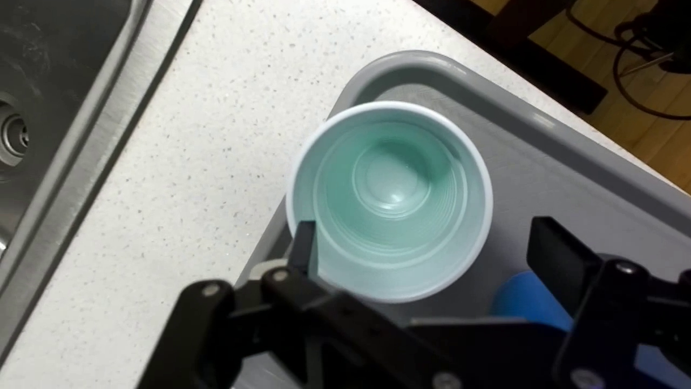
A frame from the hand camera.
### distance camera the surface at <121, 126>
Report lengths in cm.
From where the picture was taken, the surface at <121, 126> is about 31.6 cm away.

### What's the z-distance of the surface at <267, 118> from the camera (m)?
The surface at <267, 118> appears at a camera distance of 0.302 m.

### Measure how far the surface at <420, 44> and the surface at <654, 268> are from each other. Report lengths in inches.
The surface at <420, 44> and the surface at <654, 268> sit about 9.0 in from each other.

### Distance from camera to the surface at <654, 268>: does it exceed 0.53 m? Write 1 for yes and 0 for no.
0

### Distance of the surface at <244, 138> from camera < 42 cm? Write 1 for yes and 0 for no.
1

